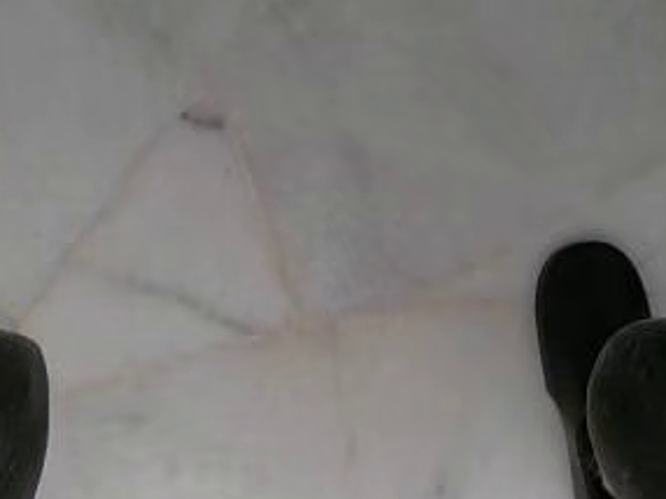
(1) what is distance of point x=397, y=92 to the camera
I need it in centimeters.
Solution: about 65.7 centimetres
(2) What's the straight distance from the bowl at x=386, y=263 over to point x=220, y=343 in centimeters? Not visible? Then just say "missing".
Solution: missing
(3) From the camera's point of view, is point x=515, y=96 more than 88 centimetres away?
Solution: no
